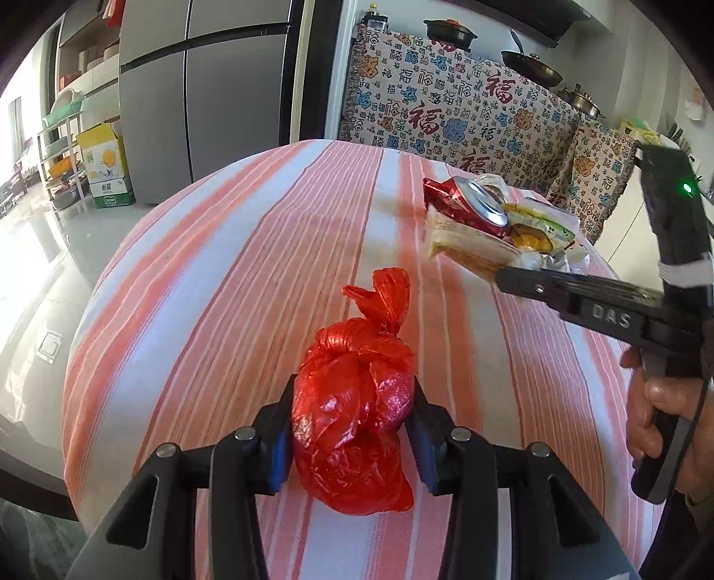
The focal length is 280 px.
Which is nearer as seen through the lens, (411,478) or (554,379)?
(411,478)

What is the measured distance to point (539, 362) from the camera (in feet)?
0.519

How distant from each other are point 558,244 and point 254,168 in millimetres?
345

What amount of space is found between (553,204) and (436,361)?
1.231 meters

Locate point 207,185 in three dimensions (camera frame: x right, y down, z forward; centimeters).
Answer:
(-16.3, -13.9, 25.4)

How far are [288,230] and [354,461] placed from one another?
0.182 metres

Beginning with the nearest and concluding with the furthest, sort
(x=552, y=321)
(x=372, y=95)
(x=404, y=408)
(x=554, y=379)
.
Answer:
(x=404, y=408), (x=554, y=379), (x=552, y=321), (x=372, y=95)

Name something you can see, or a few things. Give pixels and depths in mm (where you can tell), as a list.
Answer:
- knotted red plastic bag (357, 397): 86 mm
- patterned cloth-covered seat (455, 107): 742 mm
- striped table (223, 268): 175 mm
- grey fridge (201, 89)

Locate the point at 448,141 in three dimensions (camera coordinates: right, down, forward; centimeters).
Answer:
(36.5, -63.5, 85.1)

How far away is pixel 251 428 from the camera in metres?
0.077

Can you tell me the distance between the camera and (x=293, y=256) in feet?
0.631

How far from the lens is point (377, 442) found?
0.083 meters

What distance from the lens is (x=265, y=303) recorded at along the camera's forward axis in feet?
0.530

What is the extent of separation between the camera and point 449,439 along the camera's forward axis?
0.074 m

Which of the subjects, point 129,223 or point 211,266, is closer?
point 211,266

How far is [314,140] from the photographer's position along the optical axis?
377 millimetres

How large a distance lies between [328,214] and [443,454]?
0.700ft

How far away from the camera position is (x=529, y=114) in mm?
690
